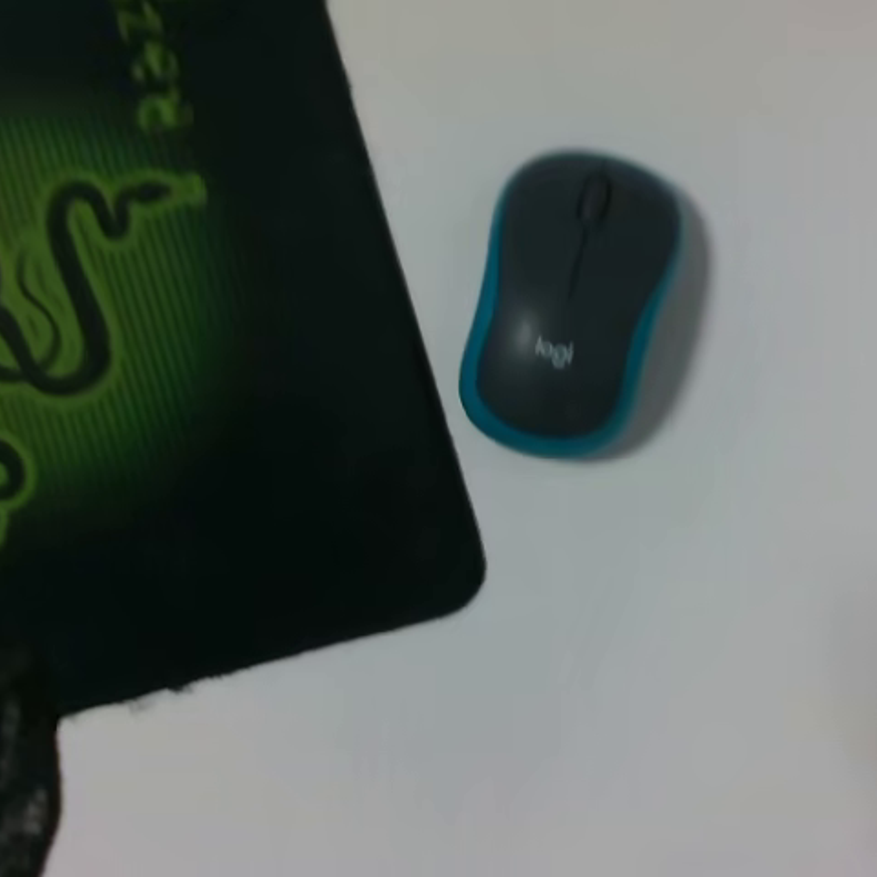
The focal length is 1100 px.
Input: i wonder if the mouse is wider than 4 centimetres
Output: yes
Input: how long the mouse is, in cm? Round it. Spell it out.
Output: nine centimetres
